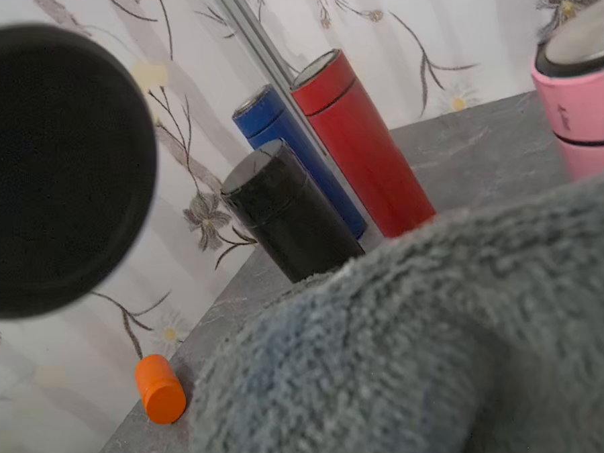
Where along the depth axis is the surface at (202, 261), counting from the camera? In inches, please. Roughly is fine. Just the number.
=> 33
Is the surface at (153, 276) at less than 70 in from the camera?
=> yep
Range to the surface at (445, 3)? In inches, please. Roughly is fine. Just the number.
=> 26
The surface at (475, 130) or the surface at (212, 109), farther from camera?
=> surface at (212, 109)
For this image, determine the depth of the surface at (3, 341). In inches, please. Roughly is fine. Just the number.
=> 26
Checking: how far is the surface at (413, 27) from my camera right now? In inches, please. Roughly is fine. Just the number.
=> 28
